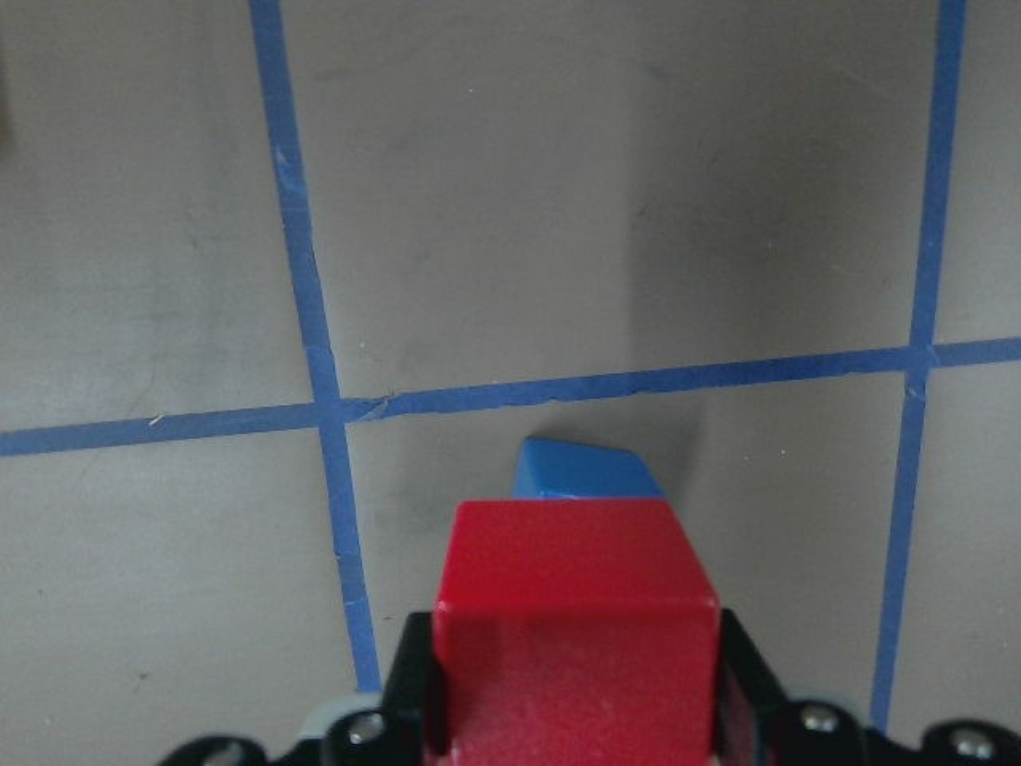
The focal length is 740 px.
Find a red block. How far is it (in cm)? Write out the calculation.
Pixel: (576, 615)
Endpoints: (434, 632), (717, 632)
Size in pixels = 717 − 434 = 283 px
Actual size ≈ 4.9 cm
Depth = focal length × actual size / size in pixels = 740 × 4.9 / 283 = 12.8 cm
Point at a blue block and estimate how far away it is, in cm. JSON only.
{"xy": [554, 469], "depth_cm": 26.8}
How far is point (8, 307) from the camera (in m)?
0.264
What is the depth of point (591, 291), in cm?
28.0
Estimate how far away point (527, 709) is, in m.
0.131
